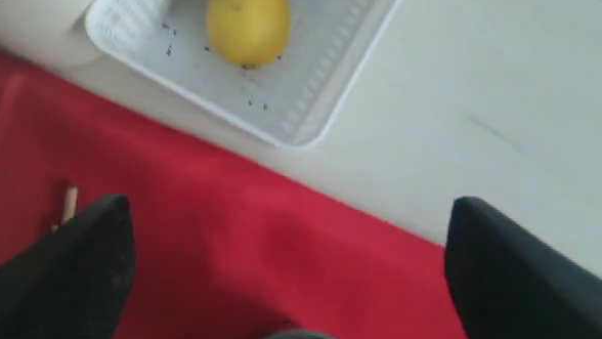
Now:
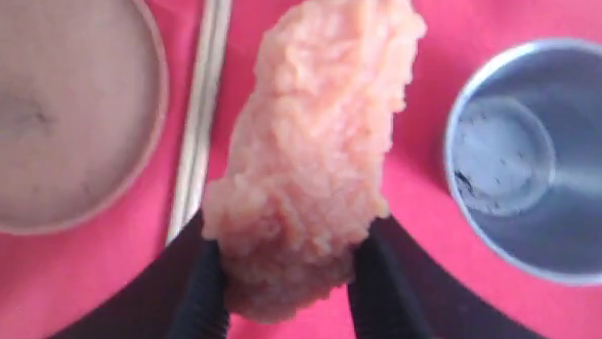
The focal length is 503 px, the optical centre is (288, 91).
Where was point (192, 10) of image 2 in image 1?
hidden
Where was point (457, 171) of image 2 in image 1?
out of view
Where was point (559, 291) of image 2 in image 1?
out of view
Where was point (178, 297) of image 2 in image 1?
on the gripper
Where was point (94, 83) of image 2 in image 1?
out of view
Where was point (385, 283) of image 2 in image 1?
on the gripper
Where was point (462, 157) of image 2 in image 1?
out of view
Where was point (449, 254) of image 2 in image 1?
out of view
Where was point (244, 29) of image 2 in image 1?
hidden
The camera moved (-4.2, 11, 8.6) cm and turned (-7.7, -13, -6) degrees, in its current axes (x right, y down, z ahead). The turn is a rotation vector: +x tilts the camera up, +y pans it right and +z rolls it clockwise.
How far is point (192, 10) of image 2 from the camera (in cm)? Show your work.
In image 1: hidden, so can't triangulate
Depth by eye ≈ 27.0 cm
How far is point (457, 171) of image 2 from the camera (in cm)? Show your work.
In image 1: out of view, so can't triangulate
Depth by eye ≈ 25.0 cm
